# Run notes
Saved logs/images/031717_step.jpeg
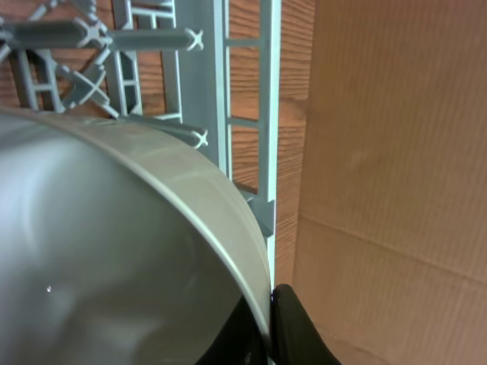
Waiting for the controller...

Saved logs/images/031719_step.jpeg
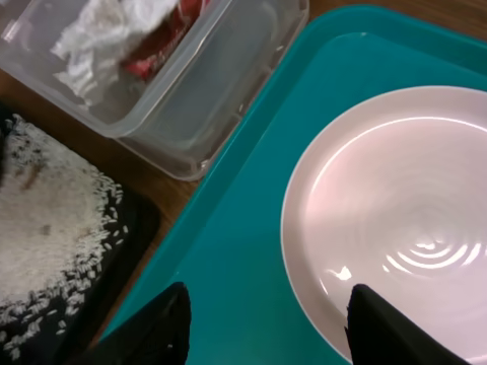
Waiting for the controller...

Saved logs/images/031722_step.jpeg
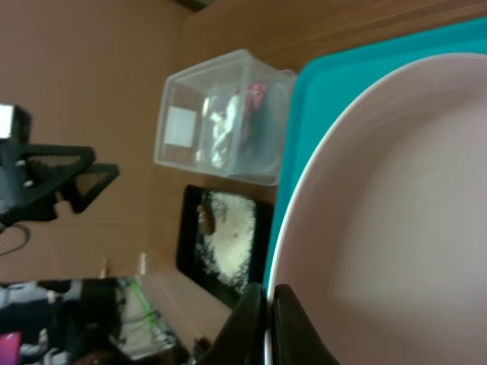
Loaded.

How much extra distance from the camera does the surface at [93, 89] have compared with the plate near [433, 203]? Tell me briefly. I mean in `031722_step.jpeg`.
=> That's about 78.4 centimetres.
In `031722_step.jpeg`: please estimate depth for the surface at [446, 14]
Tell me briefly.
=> I'd estimate 33.2 centimetres.
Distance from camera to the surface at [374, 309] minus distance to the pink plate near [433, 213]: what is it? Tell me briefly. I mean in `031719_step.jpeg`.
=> Around -13.4 centimetres, I think.
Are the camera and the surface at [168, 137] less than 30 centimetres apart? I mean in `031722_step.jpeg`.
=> nope
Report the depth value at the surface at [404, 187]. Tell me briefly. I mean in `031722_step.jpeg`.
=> Roughly 12.2 centimetres from the viewpoint.
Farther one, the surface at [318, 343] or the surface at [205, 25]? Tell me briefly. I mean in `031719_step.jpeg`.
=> the surface at [318, 343]
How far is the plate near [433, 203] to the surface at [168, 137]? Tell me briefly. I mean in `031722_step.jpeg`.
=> Estimated: 66.4 centimetres.
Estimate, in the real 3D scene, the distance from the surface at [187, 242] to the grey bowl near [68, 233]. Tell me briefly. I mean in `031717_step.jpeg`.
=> Roughly 4.7 centimetres in a straight line.
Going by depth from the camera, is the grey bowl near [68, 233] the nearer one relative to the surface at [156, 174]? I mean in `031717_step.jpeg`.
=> nope
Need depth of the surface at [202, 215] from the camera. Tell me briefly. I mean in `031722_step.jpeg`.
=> Looks like 70.7 centimetres.
